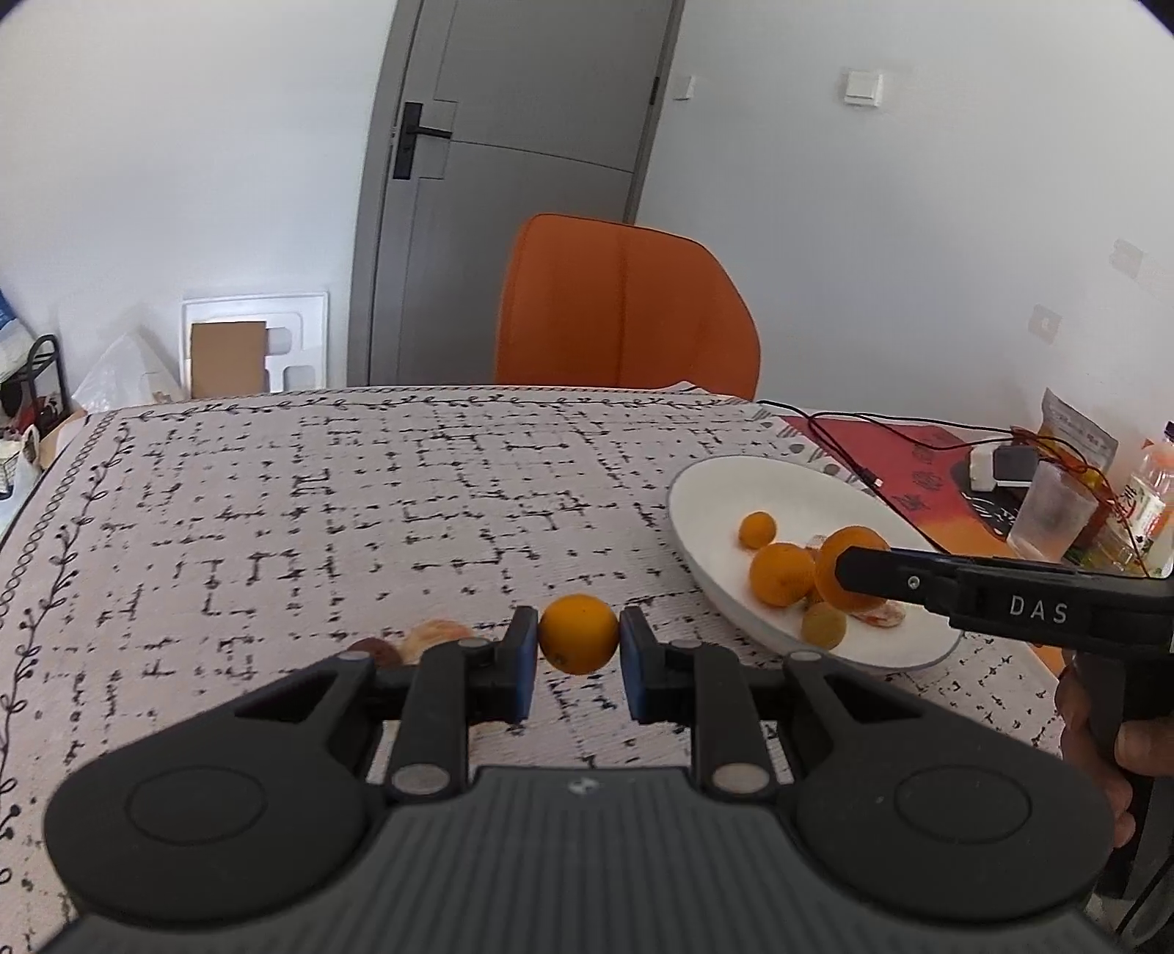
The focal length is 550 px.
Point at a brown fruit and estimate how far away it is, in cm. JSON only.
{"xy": [825, 627], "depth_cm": 26.7}
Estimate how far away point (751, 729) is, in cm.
7.0
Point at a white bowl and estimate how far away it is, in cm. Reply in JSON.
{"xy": [715, 492], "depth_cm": 36.2}
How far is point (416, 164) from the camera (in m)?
1.317
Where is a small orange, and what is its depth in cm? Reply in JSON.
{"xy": [577, 627], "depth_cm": 13.7}
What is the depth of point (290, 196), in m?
1.223
